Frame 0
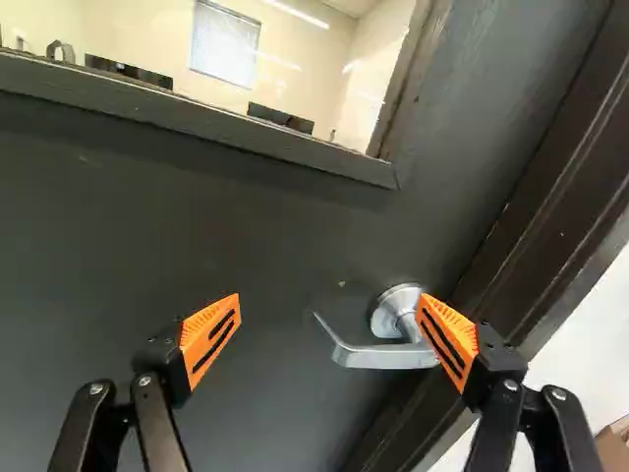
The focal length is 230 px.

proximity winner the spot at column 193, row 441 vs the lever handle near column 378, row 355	lever handle near column 378, row 355
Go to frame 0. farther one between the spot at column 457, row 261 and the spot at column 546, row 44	spot at column 457, row 261
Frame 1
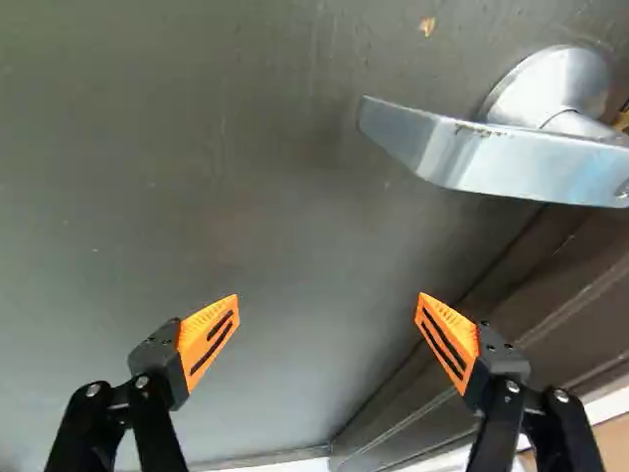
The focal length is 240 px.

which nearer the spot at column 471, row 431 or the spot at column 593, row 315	spot at column 593, row 315
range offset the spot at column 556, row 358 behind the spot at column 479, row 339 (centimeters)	5
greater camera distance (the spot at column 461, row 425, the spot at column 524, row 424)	spot at column 461, row 425
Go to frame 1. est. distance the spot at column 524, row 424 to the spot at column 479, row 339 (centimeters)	4
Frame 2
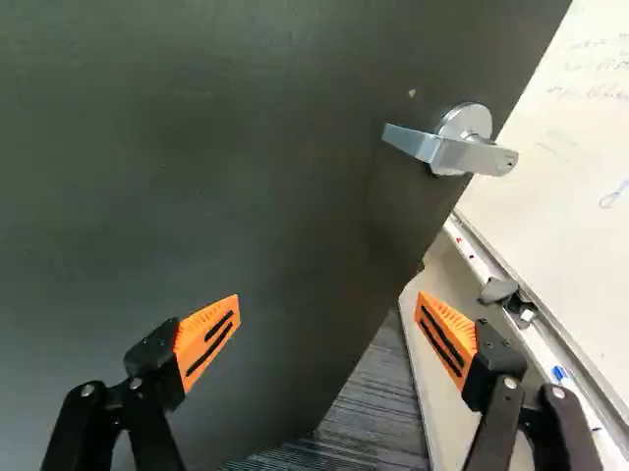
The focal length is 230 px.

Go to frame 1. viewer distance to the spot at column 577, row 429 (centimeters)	8
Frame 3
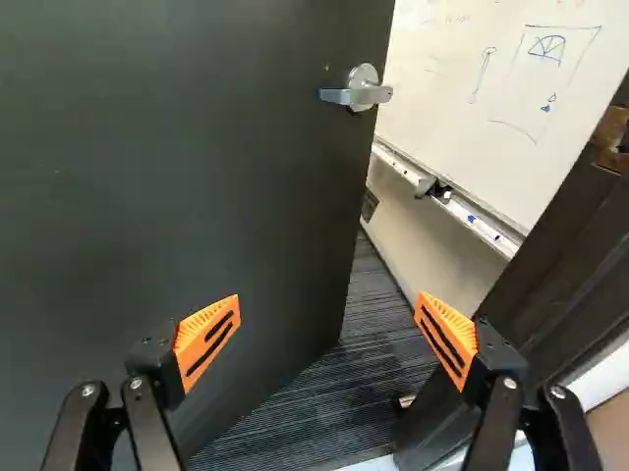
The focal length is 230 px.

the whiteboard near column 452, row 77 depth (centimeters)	79
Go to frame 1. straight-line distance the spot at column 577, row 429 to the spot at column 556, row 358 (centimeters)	14
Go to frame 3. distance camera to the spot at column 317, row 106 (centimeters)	44
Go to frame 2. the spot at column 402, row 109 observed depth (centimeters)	24
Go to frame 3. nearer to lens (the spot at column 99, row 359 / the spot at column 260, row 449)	spot at column 99, row 359
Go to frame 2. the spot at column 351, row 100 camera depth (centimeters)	21
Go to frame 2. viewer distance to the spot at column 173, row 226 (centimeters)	23
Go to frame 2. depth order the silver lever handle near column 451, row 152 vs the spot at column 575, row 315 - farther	spot at column 575, row 315
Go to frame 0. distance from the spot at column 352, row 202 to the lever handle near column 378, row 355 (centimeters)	15
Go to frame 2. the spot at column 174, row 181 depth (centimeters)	20
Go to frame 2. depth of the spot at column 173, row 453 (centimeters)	8
